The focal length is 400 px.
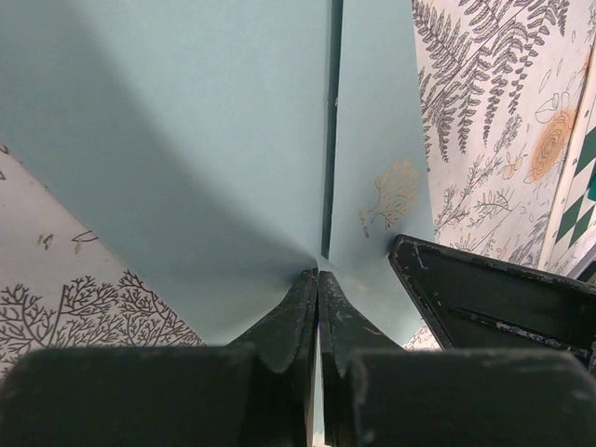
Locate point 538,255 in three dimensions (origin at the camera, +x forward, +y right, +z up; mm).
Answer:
(325, 204, -27)

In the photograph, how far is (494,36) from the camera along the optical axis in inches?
6.18

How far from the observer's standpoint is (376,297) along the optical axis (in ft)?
0.62

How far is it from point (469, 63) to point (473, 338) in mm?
109

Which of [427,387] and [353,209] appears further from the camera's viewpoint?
[353,209]

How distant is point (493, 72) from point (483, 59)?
0.01 m

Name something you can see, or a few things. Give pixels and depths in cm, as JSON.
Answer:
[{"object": "envelope", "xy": [187, 130], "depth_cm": 10.0}]

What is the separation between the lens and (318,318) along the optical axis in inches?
3.97

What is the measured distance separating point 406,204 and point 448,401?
0.15 metres

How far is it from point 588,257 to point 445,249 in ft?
1.31

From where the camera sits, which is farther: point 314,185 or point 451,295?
point 451,295

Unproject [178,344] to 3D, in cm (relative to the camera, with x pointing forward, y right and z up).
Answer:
(12.9, -3.8, -3.8)

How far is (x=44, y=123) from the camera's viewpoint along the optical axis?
8.2cm

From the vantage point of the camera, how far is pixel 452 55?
14.6 centimetres

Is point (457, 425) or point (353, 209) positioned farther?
point (353, 209)

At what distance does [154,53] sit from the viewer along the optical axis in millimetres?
88

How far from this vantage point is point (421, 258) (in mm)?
164

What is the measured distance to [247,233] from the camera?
0.12 metres
